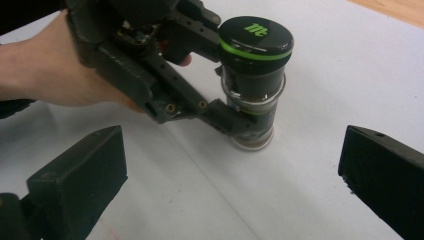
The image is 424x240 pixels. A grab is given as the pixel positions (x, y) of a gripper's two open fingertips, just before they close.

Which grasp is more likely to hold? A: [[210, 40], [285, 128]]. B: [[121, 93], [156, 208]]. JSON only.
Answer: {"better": "A", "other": "slips"}

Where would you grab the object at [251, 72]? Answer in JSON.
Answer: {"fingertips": [[204, 47], [284, 125]]}

